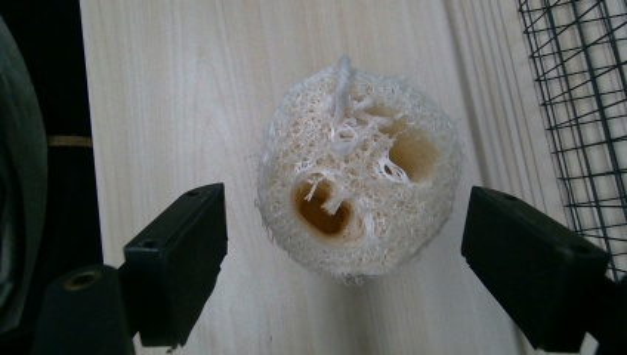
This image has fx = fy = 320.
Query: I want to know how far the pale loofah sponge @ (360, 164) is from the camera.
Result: 9.1 centimeters
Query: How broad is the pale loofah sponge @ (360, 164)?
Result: 5.8 centimeters
